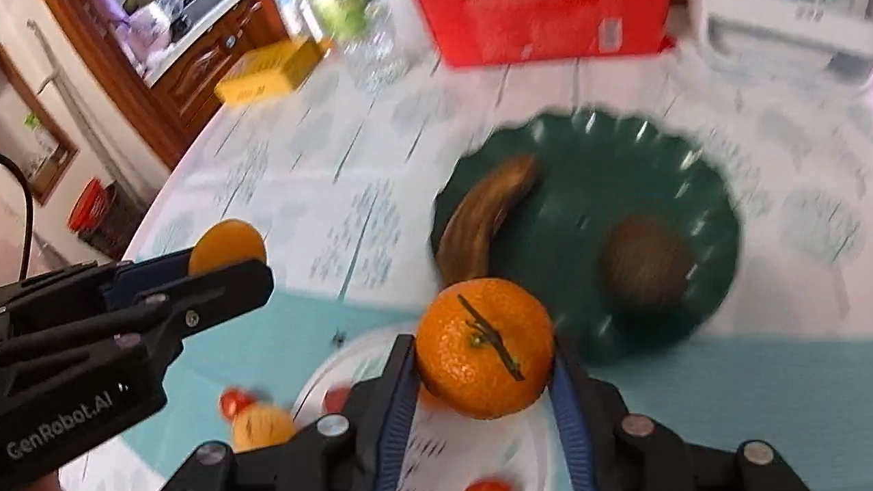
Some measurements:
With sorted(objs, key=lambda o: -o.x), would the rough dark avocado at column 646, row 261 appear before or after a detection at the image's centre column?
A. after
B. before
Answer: B
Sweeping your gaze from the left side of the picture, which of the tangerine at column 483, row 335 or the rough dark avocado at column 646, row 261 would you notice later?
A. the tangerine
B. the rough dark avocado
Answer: B
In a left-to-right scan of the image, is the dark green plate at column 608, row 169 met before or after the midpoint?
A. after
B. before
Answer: A
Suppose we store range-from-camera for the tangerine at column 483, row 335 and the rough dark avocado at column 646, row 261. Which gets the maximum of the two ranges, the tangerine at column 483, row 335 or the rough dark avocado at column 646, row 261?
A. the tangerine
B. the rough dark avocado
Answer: B
